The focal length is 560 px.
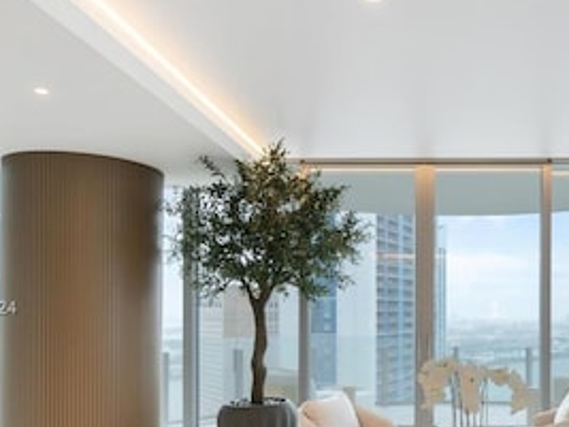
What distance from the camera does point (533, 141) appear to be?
4.91 metres

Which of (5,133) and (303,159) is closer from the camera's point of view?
(5,133)

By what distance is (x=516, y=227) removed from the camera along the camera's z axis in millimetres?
5610

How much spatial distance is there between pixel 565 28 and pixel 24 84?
3.09 m

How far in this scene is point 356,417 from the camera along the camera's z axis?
13.3 feet

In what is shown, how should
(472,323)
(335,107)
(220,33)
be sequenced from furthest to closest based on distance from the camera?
(472,323) → (335,107) → (220,33)

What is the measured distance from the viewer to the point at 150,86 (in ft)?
12.5

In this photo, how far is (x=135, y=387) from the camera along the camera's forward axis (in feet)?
16.9

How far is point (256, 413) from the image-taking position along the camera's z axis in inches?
189

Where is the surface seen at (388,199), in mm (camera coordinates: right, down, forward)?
(1147, -137, 6056)

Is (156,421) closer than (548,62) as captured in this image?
No

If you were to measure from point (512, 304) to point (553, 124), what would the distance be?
197cm

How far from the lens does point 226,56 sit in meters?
3.89

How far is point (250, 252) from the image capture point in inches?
201

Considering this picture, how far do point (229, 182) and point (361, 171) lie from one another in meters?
1.41

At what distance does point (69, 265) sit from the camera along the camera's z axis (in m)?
5.13

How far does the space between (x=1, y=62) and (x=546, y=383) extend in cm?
498

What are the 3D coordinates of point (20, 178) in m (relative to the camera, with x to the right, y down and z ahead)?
(-1.99, -0.21, 5.28)

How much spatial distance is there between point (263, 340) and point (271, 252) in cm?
80

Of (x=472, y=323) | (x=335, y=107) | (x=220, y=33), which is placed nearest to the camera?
(x=220, y=33)

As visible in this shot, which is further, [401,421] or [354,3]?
[401,421]

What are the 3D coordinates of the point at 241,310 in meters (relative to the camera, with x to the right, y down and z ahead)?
(-0.39, 1.04, 6.08)

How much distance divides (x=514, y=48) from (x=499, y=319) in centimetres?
314
